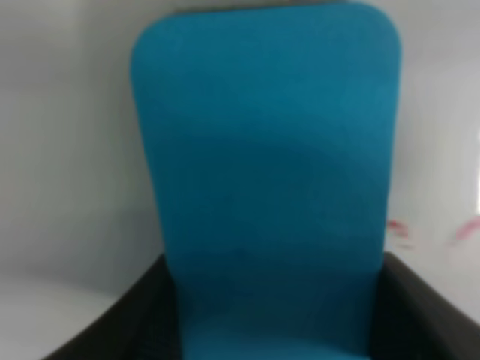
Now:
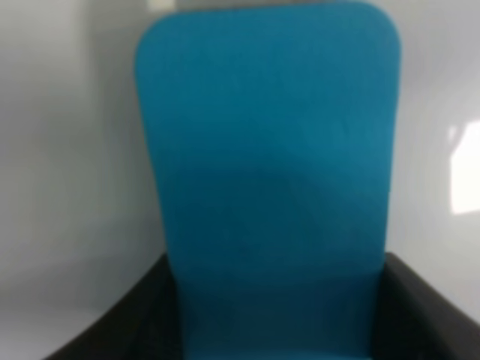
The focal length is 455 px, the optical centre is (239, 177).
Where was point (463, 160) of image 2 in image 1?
out of view
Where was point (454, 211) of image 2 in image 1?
out of view
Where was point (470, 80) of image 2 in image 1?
out of view
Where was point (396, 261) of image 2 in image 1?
on the gripper
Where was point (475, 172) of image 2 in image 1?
out of view
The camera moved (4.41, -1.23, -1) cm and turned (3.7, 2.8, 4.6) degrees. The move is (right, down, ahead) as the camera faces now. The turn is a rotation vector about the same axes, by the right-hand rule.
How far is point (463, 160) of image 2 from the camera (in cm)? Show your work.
Same point in image 1: out of view, so can't triangulate
Estimated depth ≈ 12.1 cm
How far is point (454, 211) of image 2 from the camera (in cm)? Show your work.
Same point in image 1: out of view, so can't triangulate
Estimated depth ≈ 12.4 cm
